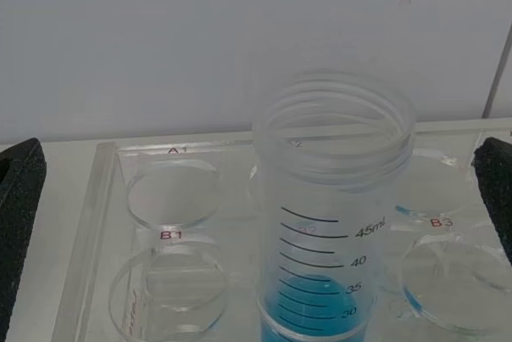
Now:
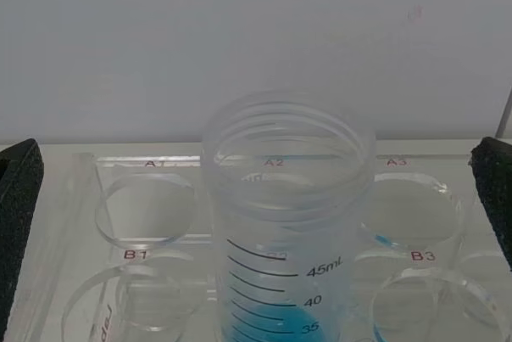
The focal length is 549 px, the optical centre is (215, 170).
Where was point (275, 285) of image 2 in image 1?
[326, 247]
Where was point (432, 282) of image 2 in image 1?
[437, 254]
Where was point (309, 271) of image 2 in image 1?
[358, 232]
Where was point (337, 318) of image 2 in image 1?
[375, 279]
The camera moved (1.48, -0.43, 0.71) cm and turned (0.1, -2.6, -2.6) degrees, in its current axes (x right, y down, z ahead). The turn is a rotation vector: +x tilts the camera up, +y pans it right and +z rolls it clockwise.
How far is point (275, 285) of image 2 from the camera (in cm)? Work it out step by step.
Match in image 1: (326, 247)
Lens distortion: small
Corrected for the turn = (326, 247) rotated by (-0.1, 2.6, 2.6) degrees = (349, 254)
Parallax in x = 349 - 275 = 74 px
Pixels from centre = 349 - 215 = 134 px
Depth = (focal length * move right - pixels from centre * move ahead) / parallax = (549 * 1.48 - 134 * 0.71) / 74 = (812.52 - 95.14) / 74 = 717.38 / 74 = 9.7 cm
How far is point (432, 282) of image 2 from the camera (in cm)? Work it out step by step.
Match in image 1: (437, 254)
Lens distortion: small
Corrected for the turn = (437, 254) rotated by (-0.1, 2.6, 2.6) degrees = (462, 267)
Parallax in x = 462 - 432 = 30 px
Pixels from centre = 462 - 215 = 247 px
Depth = (focal length * move right - pixels from centre * move ahead) / parallax = (549 * 1.48 - 247 * 0.71) / 30 = (812.52 - 175.37) / 30 = 637.15 / 30 = 21.2 cm
